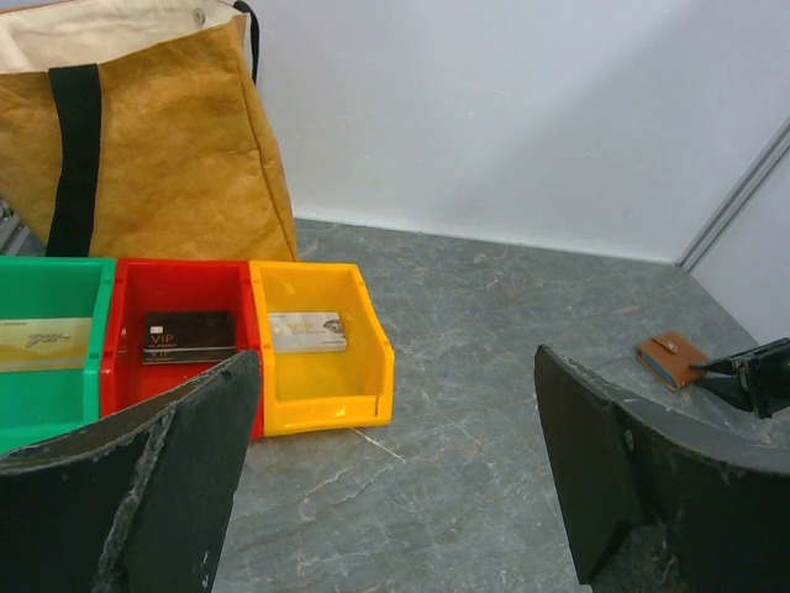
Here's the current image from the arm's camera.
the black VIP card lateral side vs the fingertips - Left
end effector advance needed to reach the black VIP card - 205 mm
